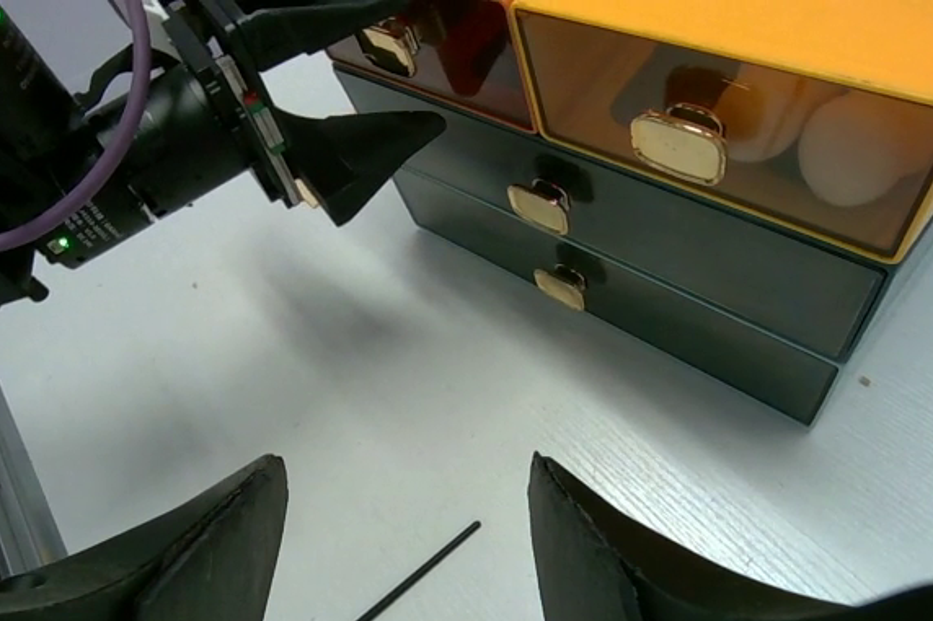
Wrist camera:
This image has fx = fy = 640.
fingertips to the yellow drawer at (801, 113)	17 cm
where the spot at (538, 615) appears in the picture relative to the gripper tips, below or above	below
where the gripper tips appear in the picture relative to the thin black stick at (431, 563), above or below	above
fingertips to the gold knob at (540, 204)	23 cm
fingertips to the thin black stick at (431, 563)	27 cm
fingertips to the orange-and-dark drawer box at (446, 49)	24 cm
